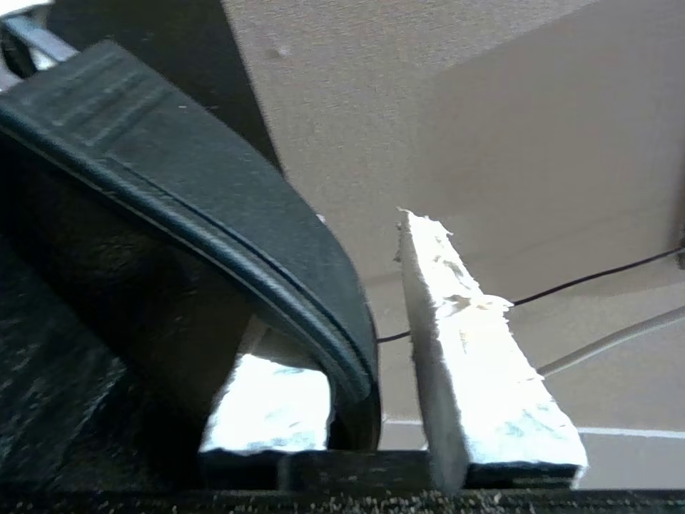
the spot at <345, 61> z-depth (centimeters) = 29.3
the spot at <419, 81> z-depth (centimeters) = 29.0
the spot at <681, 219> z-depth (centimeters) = 30.6
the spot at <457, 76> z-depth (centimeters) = 28.1
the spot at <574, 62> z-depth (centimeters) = 25.5
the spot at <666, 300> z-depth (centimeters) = 36.4
